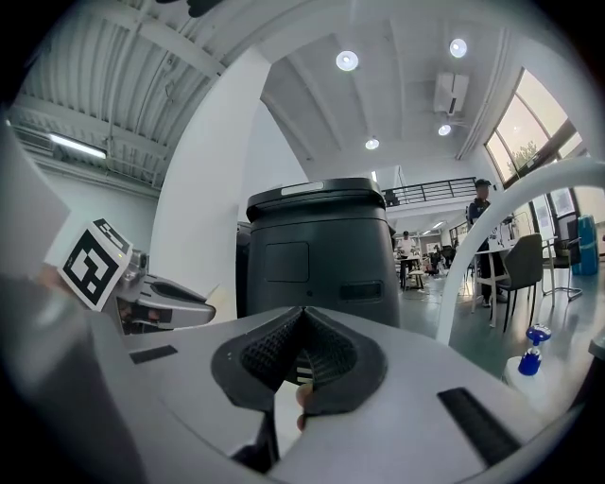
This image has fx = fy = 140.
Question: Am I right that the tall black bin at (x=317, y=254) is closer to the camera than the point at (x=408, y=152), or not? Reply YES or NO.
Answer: YES

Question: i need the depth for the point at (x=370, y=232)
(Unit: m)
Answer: Its depth is about 0.414 meters.

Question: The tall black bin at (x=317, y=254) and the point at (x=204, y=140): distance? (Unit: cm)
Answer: Best guess: 52.9 centimeters.

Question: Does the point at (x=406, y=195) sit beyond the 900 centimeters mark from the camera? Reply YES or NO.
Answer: NO

